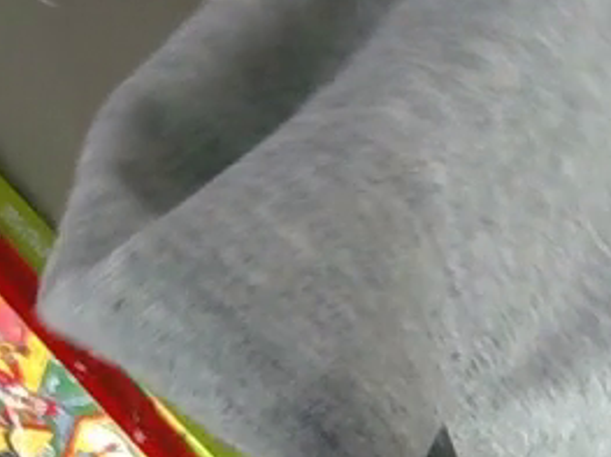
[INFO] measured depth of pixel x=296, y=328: 11.0 centimetres
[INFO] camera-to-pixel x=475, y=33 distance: 14.7 centimetres
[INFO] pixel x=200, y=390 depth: 10.9 centimetres
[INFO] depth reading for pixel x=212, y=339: 10.9 centimetres
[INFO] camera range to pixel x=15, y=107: 31.5 centimetres
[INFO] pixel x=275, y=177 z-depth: 12.1 centimetres
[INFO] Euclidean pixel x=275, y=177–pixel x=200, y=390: 3.0 centimetres
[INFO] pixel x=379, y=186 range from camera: 12.4 centimetres
